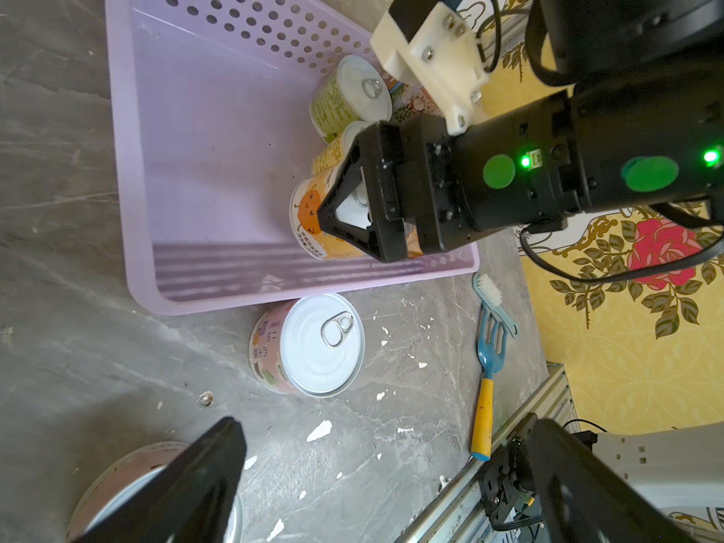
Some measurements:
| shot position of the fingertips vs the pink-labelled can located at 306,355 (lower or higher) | lower |
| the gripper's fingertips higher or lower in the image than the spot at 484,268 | lower |
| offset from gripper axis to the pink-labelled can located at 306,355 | left 5.6 centimeters and down 7.0 centimeters |
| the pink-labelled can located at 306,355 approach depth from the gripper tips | 10.9 centimeters |
